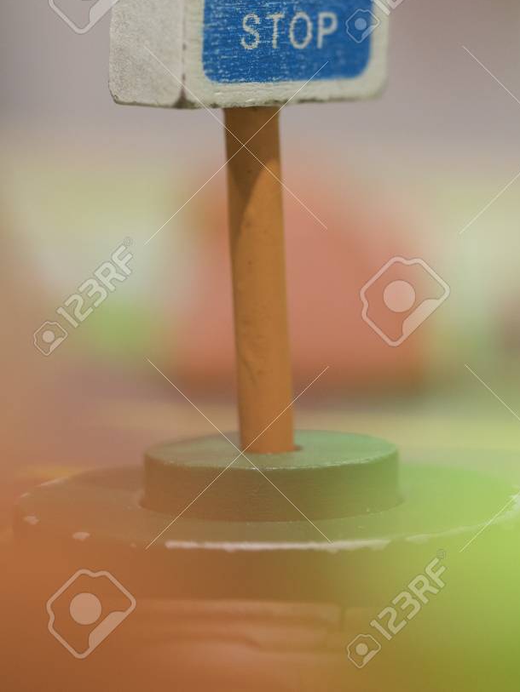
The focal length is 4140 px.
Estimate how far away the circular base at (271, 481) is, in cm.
55.6
